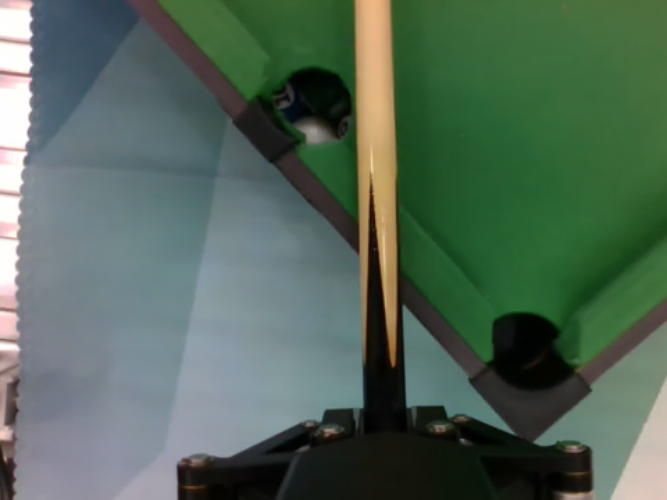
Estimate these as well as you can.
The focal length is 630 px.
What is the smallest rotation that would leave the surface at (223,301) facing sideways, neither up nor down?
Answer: ~90 degrees
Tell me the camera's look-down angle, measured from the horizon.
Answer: ~84 degrees
